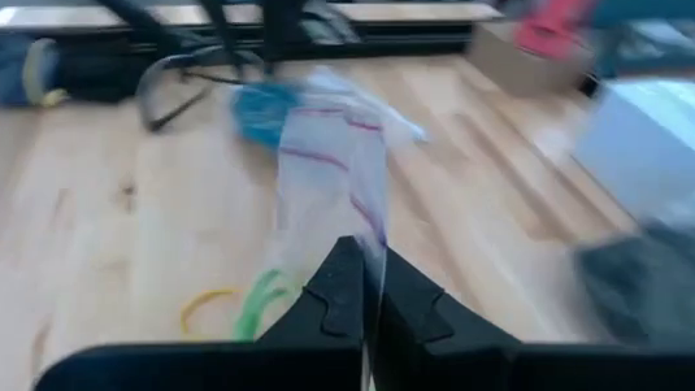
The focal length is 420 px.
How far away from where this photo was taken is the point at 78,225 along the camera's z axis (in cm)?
30.1

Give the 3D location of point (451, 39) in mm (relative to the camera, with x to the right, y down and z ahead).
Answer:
(142, -215, 589)

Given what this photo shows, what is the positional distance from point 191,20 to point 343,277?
58.6cm

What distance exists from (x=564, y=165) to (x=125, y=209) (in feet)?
1.339

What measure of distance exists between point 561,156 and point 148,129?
1.353 feet

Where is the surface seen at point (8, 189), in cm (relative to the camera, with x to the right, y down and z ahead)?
(-26.6, -0.5, 31.6)

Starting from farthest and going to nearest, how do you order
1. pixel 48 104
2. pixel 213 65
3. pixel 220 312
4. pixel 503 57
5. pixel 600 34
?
pixel 600 34 > pixel 503 57 > pixel 213 65 > pixel 48 104 > pixel 220 312

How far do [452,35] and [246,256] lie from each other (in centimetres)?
45.3

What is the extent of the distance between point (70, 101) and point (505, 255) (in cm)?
42.9

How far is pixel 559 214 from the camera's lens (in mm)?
380

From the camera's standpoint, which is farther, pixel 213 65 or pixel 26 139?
pixel 213 65

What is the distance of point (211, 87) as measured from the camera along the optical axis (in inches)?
17.78

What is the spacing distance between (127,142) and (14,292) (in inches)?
6.38

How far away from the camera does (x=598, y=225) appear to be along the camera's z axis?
37.7 cm

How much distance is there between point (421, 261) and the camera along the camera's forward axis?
32.0 centimetres

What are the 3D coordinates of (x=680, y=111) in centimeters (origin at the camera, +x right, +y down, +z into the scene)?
(28.5, -7.3, 37.6)

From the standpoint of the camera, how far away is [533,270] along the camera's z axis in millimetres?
329

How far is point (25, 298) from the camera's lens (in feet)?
0.837

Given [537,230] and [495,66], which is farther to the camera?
[495,66]

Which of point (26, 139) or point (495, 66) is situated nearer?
point (26, 139)

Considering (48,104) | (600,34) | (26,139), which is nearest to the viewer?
(26,139)

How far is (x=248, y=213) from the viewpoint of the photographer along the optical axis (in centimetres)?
33.2

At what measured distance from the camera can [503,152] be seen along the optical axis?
0.438m
